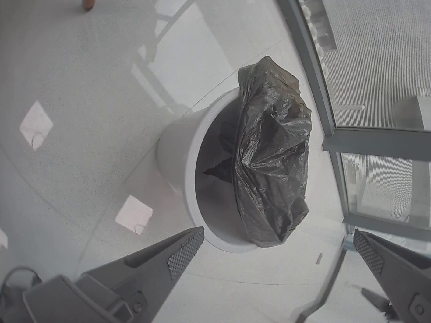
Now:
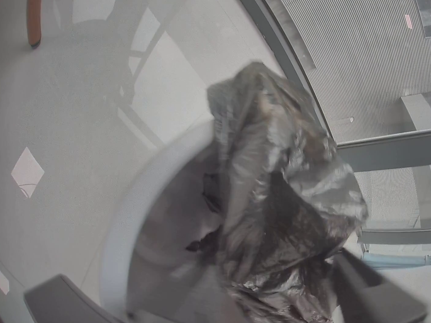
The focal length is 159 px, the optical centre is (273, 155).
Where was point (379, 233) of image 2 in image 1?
[364, 219]
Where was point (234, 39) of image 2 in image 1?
[257, 18]
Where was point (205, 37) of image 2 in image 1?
[233, 16]
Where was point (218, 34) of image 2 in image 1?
[243, 13]
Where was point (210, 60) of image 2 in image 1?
[235, 36]
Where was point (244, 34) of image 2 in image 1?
[266, 15]
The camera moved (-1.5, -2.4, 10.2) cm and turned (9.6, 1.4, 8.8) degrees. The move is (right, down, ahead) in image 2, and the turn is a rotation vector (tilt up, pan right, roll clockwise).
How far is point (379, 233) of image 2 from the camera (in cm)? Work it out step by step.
Same point in image 1: (364, 219)
Lens distortion: too large to triangulate
Depth ≈ 158.6 cm
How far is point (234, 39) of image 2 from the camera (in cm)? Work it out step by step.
Same point in image 1: (257, 18)
Lens distortion: too large to triangulate
Depth ≈ 41.0 cm
